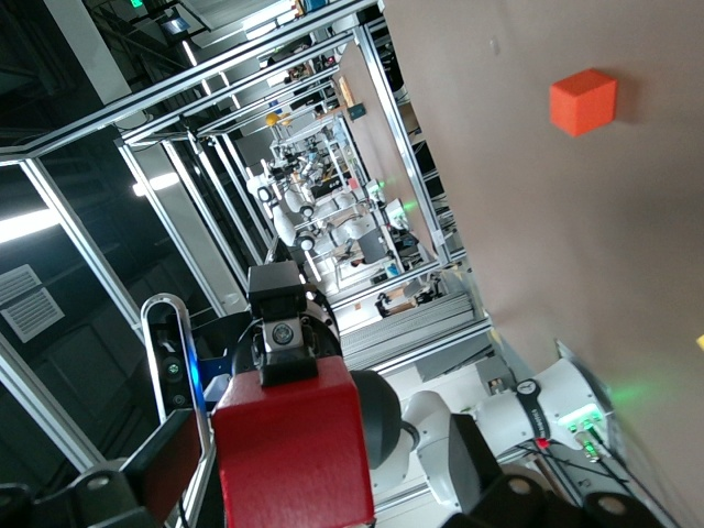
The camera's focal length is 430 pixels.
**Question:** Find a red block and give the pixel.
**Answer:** column 292, row 441

